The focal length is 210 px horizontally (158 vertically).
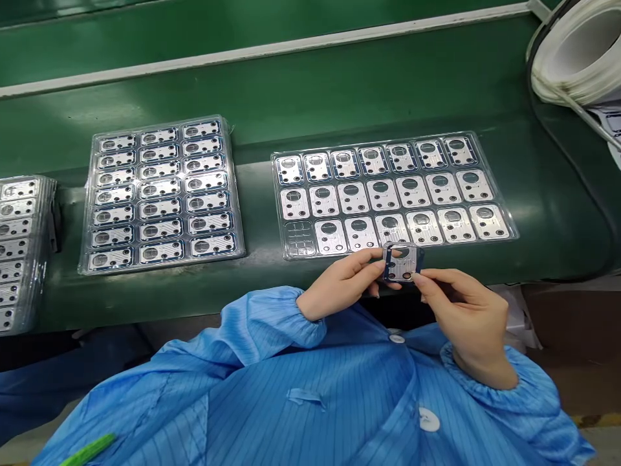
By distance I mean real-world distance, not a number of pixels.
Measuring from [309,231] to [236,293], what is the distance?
155 mm

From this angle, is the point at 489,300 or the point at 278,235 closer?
the point at 489,300

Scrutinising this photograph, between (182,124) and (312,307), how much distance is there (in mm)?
438

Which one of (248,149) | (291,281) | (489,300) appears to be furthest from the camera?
(248,149)

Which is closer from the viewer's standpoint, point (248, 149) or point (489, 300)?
point (489, 300)

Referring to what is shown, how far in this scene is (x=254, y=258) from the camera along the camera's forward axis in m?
0.297

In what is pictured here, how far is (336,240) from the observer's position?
0.971ft

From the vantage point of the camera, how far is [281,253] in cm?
29.5

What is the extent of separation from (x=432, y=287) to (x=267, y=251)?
211mm

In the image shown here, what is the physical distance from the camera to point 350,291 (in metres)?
0.212

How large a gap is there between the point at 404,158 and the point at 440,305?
0.902ft

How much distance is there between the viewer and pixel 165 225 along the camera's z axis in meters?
0.302

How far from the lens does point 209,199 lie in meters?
0.308

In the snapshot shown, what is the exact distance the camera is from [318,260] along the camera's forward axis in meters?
0.291

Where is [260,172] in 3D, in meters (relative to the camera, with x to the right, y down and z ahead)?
(-0.080, -0.128, 0.329)

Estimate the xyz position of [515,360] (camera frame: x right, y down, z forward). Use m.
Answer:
(0.232, 0.192, 0.236)

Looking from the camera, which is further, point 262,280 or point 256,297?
point 262,280

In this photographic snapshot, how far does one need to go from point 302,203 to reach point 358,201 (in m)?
0.083

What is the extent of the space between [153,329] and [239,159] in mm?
1223

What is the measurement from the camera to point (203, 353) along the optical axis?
0.736ft

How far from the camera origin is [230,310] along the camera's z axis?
0.261 meters

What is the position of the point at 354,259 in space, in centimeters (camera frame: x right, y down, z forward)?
(5.0, 4.0, 23.5)

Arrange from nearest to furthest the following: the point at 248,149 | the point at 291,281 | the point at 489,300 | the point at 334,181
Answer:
1. the point at 489,300
2. the point at 291,281
3. the point at 334,181
4. the point at 248,149
